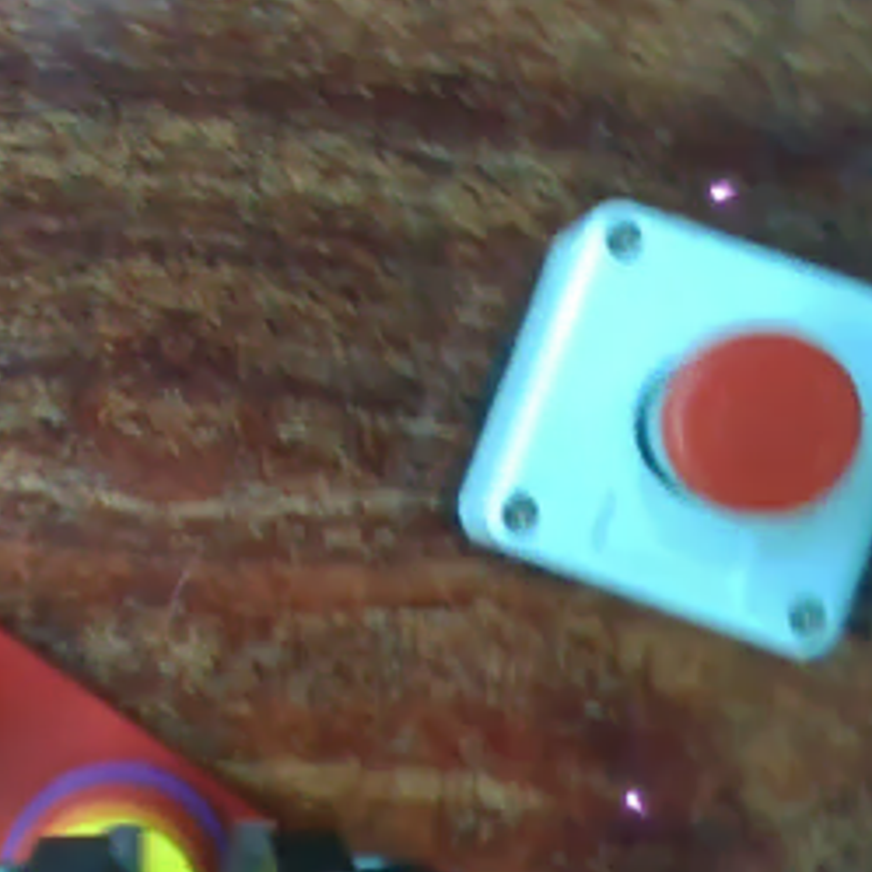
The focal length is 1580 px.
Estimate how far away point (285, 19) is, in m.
0.367
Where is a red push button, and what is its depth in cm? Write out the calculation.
Position in the image: (761, 397)
Endpoints: (660, 423), (859, 423)
Apparent size = 859 − 660 = 199 px
Actual size ≈ 3.3 cm
Depth = focal length × actual size / apparent size = 1580 × 3.3 / 199 = 26.2 cm
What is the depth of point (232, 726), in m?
0.363
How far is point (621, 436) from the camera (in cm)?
29.7
